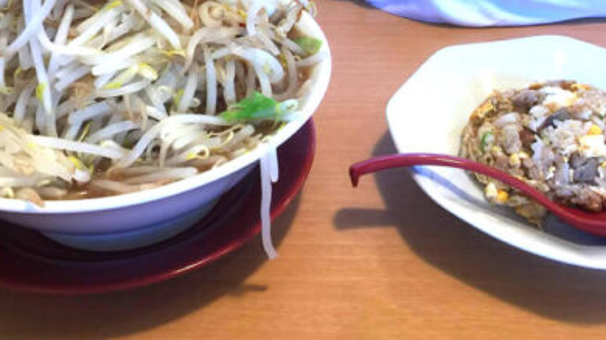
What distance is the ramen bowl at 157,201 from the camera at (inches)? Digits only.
15.6
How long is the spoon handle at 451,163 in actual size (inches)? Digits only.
4.3
